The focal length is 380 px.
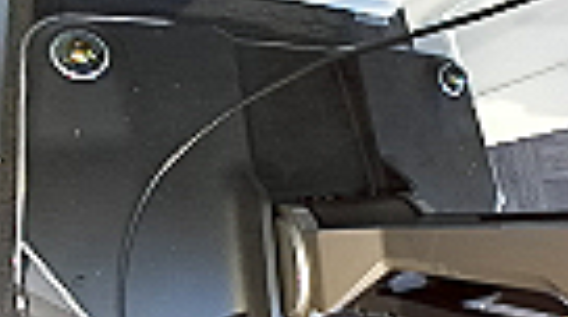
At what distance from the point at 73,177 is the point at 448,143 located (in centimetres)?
51.8

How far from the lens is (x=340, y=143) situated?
0.541 metres

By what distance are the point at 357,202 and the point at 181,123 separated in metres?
0.217

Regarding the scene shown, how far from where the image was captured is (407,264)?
251 mm

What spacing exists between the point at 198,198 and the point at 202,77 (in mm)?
149

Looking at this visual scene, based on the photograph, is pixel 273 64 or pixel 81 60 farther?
pixel 273 64

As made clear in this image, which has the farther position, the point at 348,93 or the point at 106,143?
the point at 348,93

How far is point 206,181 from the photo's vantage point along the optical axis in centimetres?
42.0

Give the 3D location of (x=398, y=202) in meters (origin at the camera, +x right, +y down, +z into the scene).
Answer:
(0.131, 0.050, 0.419)

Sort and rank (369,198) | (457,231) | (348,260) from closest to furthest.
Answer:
(457,231), (348,260), (369,198)

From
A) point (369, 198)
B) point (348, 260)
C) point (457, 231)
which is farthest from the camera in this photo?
point (369, 198)

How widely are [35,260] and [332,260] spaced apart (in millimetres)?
267

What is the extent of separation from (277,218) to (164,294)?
0.439 feet

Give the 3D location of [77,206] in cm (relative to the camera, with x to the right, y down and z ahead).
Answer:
(-19.9, 4.7, 36.7)

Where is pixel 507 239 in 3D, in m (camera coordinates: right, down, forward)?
(0.118, 0.043, 0.190)

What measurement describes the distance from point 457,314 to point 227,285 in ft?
0.784

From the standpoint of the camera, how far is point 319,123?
544 mm

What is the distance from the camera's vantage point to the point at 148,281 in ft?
1.212

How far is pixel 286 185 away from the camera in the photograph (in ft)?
1.583

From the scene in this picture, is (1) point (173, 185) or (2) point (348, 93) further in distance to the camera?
(2) point (348, 93)

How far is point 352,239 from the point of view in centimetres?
29.7

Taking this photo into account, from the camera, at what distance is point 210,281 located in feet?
1.279

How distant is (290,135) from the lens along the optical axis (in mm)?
516
